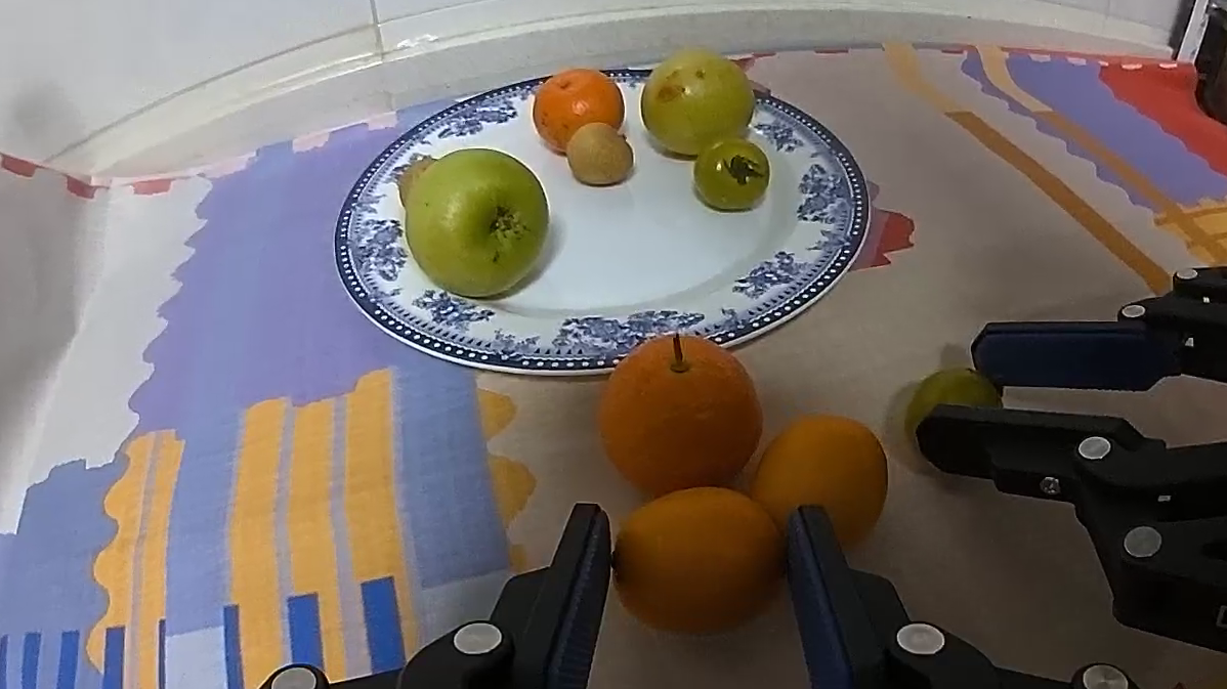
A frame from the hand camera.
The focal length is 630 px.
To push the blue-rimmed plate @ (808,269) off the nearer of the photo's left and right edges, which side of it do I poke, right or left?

Left.

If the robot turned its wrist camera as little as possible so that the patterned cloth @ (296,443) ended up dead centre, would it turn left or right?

Left.

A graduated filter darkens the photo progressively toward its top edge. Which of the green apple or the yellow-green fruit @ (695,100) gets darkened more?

The yellow-green fruit.

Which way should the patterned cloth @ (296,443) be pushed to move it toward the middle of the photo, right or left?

Right.

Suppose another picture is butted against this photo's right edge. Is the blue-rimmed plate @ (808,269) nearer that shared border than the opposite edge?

Yes.

